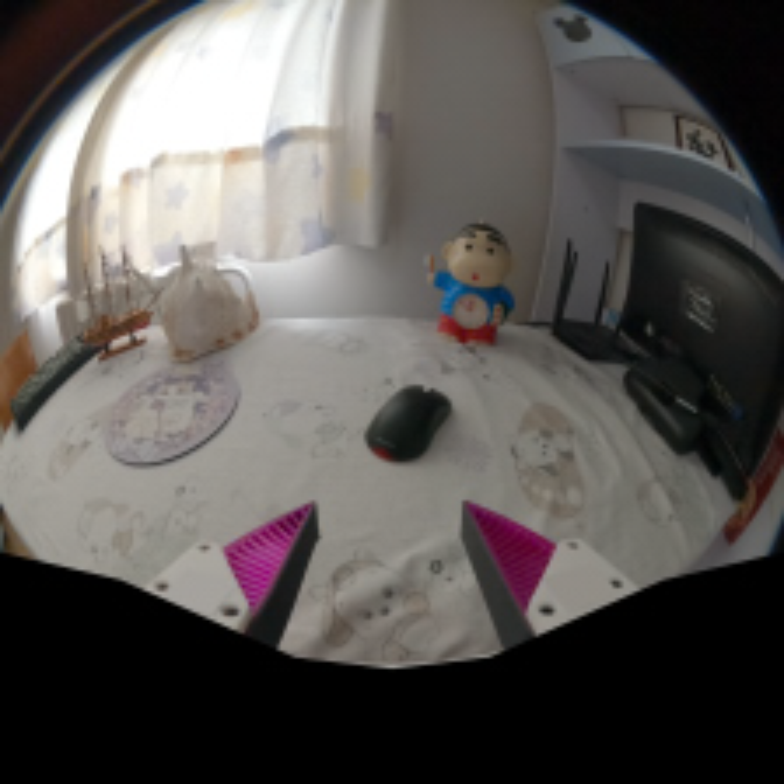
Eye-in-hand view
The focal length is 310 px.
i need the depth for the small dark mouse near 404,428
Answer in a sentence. Seen from the camera, the small dark mouse near 404,428 lies at a depth of 31.7 cm.
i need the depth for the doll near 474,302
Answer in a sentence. Seen from the camera, the doll near 474,302 lies at a depth of 50.2 cm.
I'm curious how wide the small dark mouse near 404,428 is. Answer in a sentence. A gripper closing on the small dark mouse near 404,428 needs an opening of about 6.5 cm.
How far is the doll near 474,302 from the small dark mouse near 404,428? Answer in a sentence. The vector from the doll near 474,302 to the small dark mouse near 404,428 has a length of 29.5 cm.
